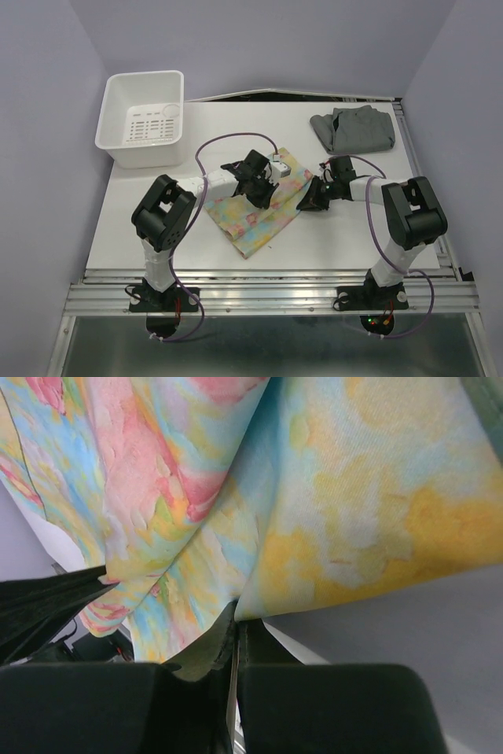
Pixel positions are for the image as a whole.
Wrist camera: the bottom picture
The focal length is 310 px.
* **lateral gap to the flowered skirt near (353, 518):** 3.0cm right
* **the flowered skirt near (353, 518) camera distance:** 7.8cm
